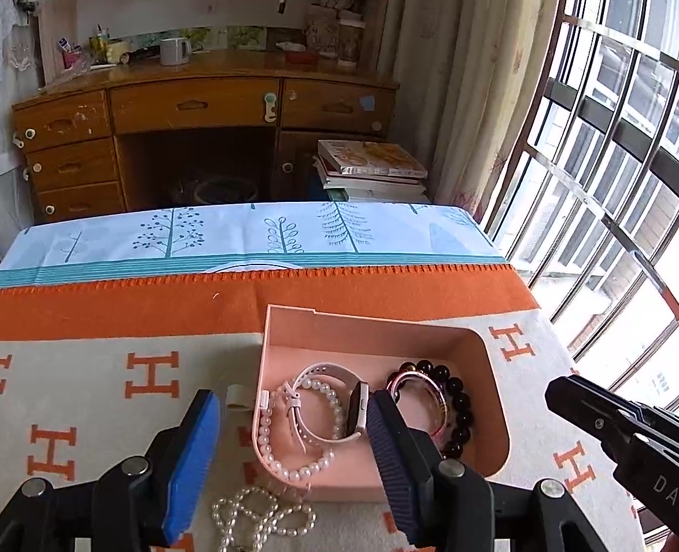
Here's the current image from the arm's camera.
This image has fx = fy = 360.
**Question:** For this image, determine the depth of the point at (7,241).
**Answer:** 814mm

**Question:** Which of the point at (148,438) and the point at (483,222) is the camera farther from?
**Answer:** The point at (483,222)

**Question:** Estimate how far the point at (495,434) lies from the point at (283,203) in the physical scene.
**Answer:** 363mm

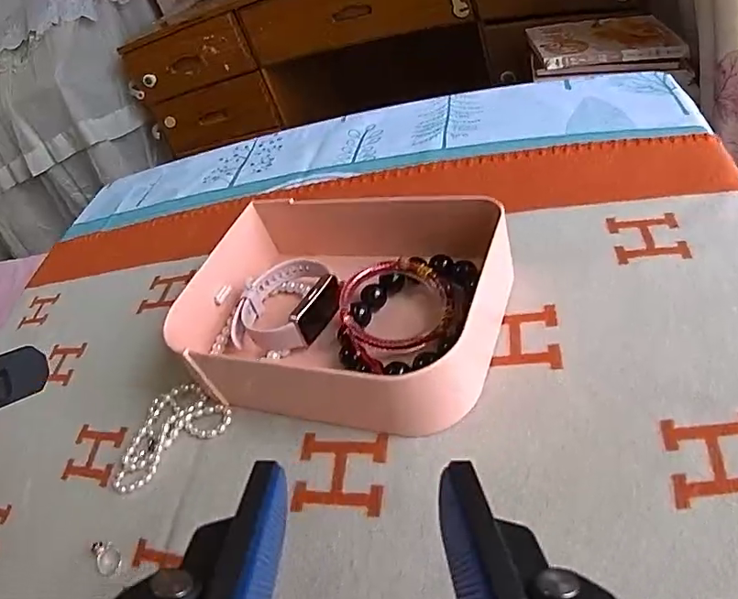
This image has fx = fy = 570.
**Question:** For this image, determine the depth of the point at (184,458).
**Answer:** 294mm

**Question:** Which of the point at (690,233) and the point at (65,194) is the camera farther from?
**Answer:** The point at (65,194)

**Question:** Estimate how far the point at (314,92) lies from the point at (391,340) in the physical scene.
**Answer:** 1212mm

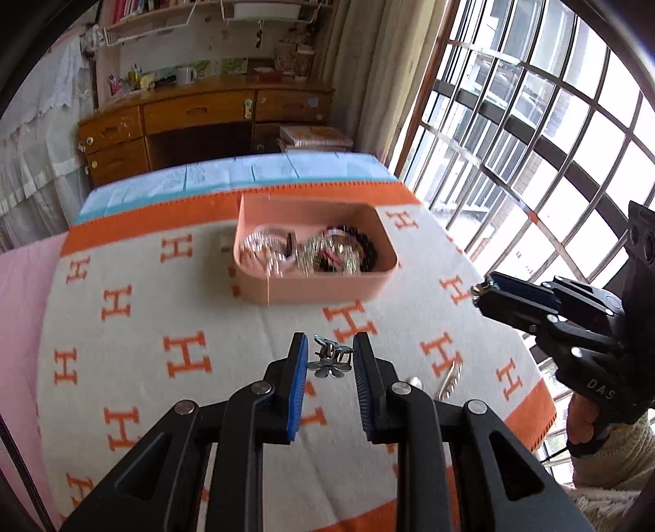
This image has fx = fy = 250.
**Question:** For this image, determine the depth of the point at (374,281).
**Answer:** 260mm

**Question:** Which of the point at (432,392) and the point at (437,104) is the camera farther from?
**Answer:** The point at (437,104)

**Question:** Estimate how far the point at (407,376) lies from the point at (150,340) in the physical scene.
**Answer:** 269mm

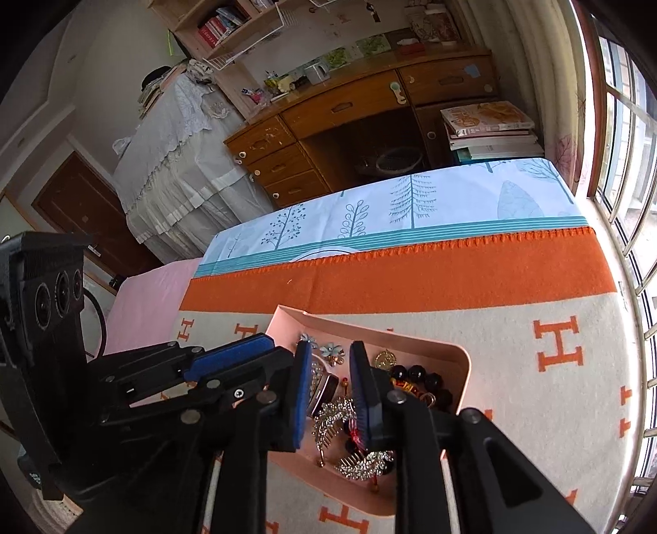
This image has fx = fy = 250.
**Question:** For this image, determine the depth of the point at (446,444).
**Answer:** 62mm

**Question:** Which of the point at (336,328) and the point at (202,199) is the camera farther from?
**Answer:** The point at (202,199)

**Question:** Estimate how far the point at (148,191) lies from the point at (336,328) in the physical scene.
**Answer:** 1819mm

